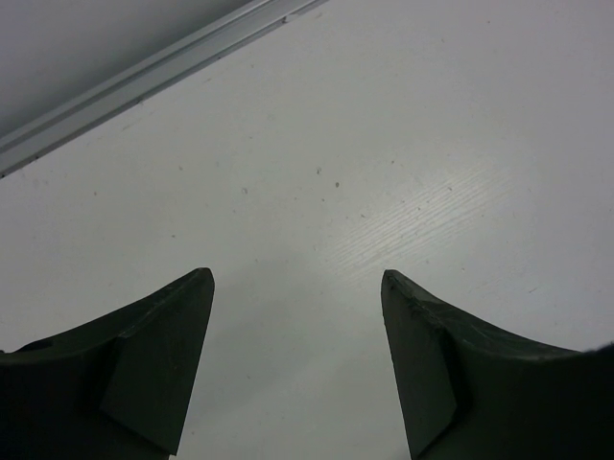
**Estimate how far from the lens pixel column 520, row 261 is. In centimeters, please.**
42.1

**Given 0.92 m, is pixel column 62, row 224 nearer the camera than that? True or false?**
true

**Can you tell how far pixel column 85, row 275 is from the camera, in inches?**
17.1

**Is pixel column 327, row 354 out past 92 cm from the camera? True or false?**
false

